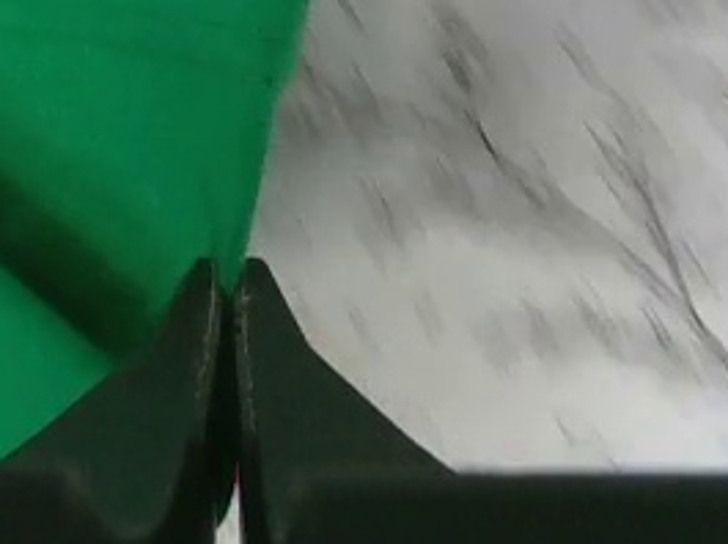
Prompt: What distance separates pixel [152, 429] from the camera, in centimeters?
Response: 8.7

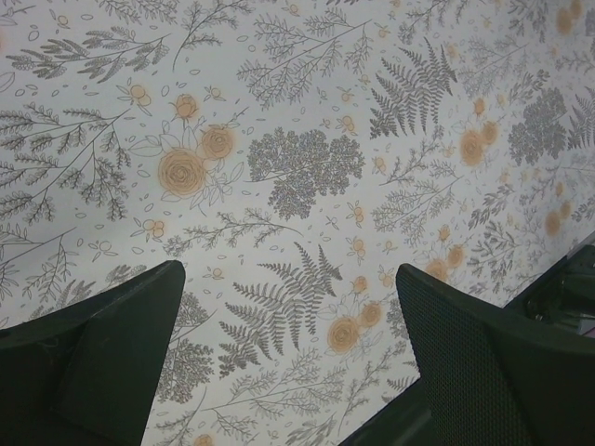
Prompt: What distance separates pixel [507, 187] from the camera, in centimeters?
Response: 50.5

